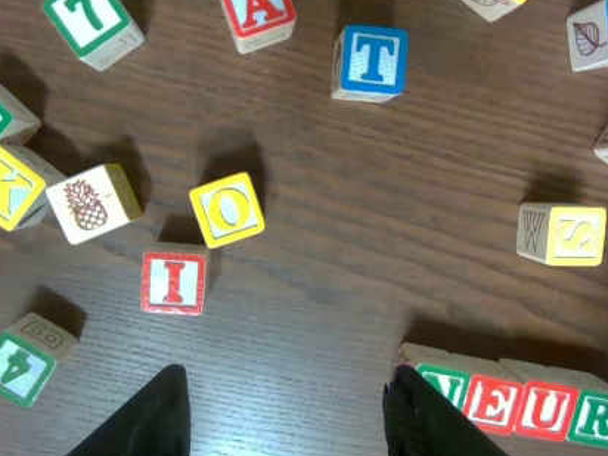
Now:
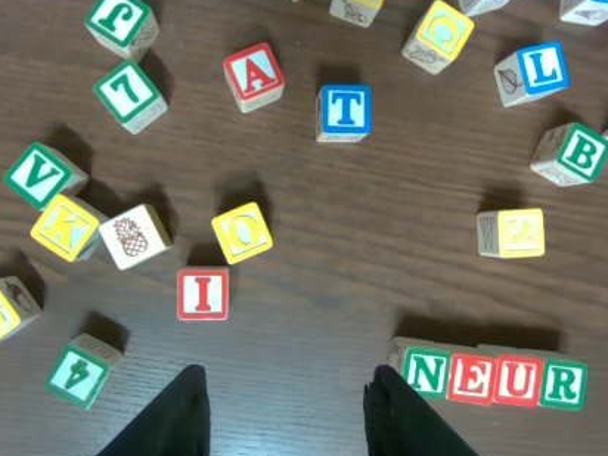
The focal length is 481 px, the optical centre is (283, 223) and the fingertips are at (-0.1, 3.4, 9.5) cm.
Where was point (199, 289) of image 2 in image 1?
[170, 276]
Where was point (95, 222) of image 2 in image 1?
[41, 183]
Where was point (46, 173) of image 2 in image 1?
out of view
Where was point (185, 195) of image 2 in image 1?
[161, 154]
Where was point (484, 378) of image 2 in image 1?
[506, 405]
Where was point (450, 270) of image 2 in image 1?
[479, 270]
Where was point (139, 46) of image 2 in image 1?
out of view
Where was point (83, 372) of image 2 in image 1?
[23, 365]
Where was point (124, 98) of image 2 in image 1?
[83, 22]
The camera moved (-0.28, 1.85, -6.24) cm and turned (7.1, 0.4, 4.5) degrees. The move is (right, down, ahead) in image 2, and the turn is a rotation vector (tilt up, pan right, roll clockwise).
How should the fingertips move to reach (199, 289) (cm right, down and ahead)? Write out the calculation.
Match in image 1: (170, 276)
Lens distortion: small
With the camera's turn undone = (170, 276) rotated by (-7.1, -0.4, -4.5) degrees = (171, 347)
Shift in y = 347 - 289 = 58 px
Pixels from centre = 347 - 223 = 124 px
Depth = (focal length * move down - pixels from centre * move ahead) / shift = (481 * 1.85 - 124 * (-6.24)) / 58 = (889.85 - (-773.76)) / 58 = 1663.61 / 58 = 28.7 cm
Right of the camera = (x - centre x) * depth / focal length = (199 - 283) * 28.7 / 481 = -5.0 cm
Down from the camera = (y - centre y) * depth / focal length = (289 - 223) * 28.7 / 481 = 3.9 cm
Offset = (right, down, depth) - fingertips = (-5.0, 3.9, 28.7) - (-0.1, 3.4, 9.5) = (-4.9, 0.5, 19.2) cm
Between the fingers? no
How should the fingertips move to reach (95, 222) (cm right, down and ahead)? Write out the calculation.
Match in image 1: (41, 183)
Lens distortion: small
With the camera's turn undone = (41, 183) rotated by (-7.1, -0.4, -4.5) degrees = (37, 262)
Shift in x = 37 - 95 = -58 px
Pixels from centre = 37 - 283 = -246 px
Depth = (focal length * move right - pixels from centre * move ahead) / shift = (481 * (-0.28) - (-246) * (-6.24)) / (-58) = (-134.68 - 1535.04) / (-58) = -1669.72 / (-58) = 28.8 cm
Right of the camera = (x - centre x) * depth / focal length = (95 - 283) * 28.8 / 481 = -11.3 cm
Down from the camera = (y - centre y) * depth / focal length = (222 - 223) * 28.8 / 481 = -0.1 cm
Offset = (right, down, depth) - fingertips = (-11.3, -0.1, 28.8) - (-0.1, 3.4, 9.5) = (-11.2, -3.5, 19.3) cm
Between the fingers? no
